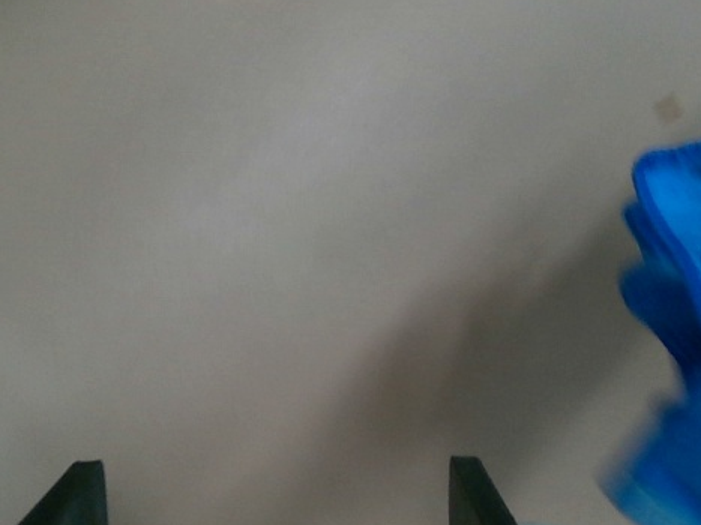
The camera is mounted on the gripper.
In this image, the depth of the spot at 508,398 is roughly 47.2 centimetres.
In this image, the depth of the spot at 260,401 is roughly 40.9 centimetres.
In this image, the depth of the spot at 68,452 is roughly 36.6 centimetres.
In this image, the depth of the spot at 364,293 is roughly 44.4 centimetres.
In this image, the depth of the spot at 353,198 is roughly 45.0 centimetres.
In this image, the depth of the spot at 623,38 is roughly 55.6 centimetres.
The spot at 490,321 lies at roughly 47.5 centimetres from the camera.
